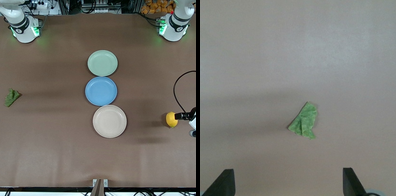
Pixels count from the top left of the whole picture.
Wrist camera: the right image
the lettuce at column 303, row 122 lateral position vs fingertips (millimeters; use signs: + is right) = 23
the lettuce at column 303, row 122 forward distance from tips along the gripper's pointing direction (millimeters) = 429
